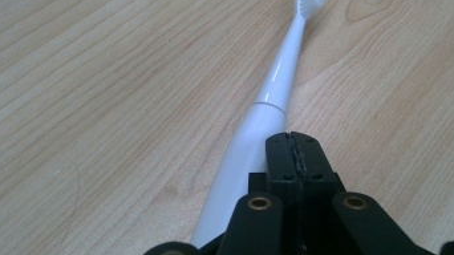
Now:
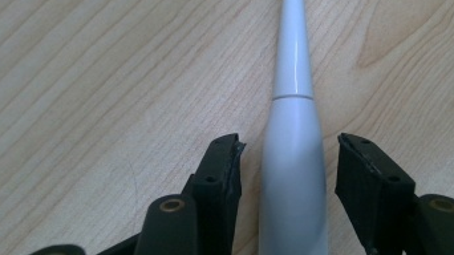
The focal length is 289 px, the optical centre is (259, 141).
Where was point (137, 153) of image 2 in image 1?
[86, 154]
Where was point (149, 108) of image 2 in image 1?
[103, 115]
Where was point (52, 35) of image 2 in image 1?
[29, 57]
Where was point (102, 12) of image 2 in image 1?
[76, 41]
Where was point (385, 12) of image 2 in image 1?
[313, 46]
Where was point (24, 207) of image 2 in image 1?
out of view
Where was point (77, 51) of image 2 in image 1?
[48, 69]
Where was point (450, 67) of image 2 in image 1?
[369, 87]
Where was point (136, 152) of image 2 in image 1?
[85, 153]
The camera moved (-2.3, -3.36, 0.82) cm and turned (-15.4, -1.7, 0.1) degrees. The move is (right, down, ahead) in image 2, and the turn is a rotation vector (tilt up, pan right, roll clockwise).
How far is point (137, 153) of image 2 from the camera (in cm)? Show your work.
Match in image 1: (86, 154)
Lens distortion: small
Corrected for the turn = (86, 154) rotated by (15.4, 1.7, -0.1) degrees = (93, 76)
Shift in y = 76 - 153 = -77 px
Pixels from centre = 76 - 141 = -65 px
Depth = (focal length * move down - pixels from centre * move ahead) / shift = (289 * (-3.36) - (-65) * 0.82) / (-77) = (-971.04 - (-53.3)) / (-77) = -917.74 / (-77) = 11.9 cm
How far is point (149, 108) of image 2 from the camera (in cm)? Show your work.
Match in image 1: (103, 115)
Lens distortion: small
Corrected for the turn = (103, 115) rotated by (15.4, 1.7, -0.1) degrees = (104, 34)
Shift in y = 34 - 108 = -74 px
Pixels from centre = 34 - 141 = -107 px
Depth = (focal length * move down - pixels from centre * move ahead) / shift = (289 * (-3.36) - (-107) * 0.82) / (-74) = (-971.04 - (-87.74)) / (-74) = -883.3 / (-74) = 11.9 cm
